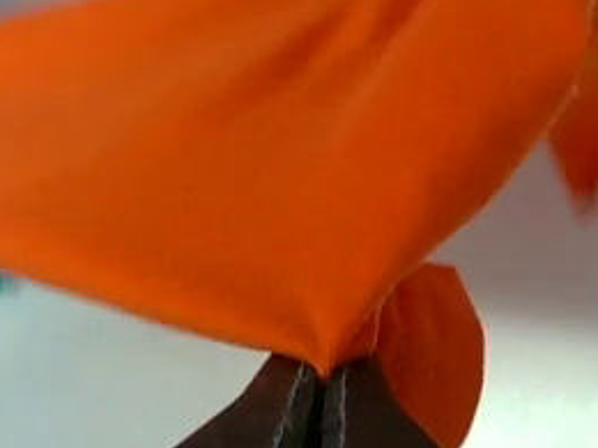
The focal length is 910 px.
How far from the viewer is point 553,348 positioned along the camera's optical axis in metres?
0.529

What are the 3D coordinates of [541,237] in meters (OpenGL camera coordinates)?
(0.149, -0.009, -0.547)

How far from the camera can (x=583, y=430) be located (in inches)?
20.01

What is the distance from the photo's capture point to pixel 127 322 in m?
0.724

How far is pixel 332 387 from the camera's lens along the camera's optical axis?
0.112m

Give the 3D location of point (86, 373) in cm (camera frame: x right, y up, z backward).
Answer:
(-16.9, -12.0, -73.7)

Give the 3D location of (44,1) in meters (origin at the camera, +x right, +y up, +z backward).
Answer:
(-0.213, 0.188, -0.777)

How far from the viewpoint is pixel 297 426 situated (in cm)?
9.9

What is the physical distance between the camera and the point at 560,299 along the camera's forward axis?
0.532 metres

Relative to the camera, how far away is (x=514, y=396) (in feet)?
1.757

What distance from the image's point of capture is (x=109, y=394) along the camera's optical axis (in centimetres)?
71.9

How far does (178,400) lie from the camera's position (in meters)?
0.678
